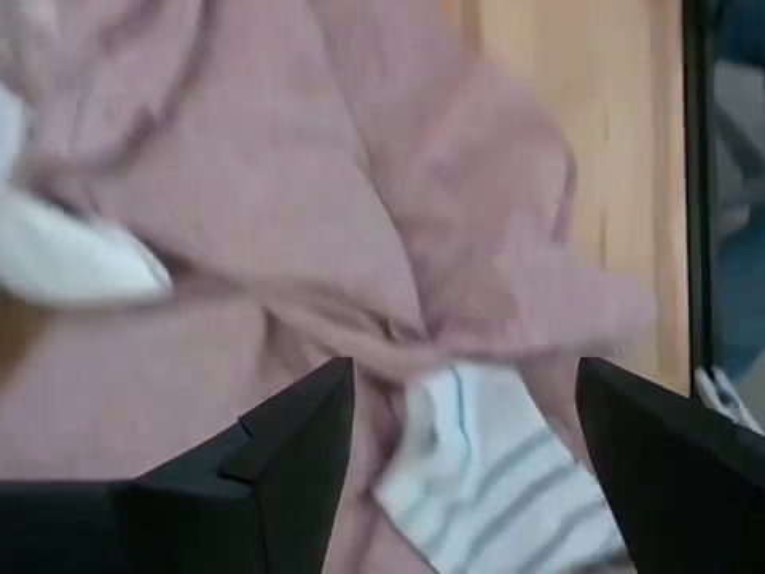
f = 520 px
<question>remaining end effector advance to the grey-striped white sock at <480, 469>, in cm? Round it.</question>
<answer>7 cm</answer>
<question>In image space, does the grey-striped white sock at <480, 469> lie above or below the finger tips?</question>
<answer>below</answer>
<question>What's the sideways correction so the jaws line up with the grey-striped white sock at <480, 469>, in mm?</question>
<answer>16 mm to the right</answer>
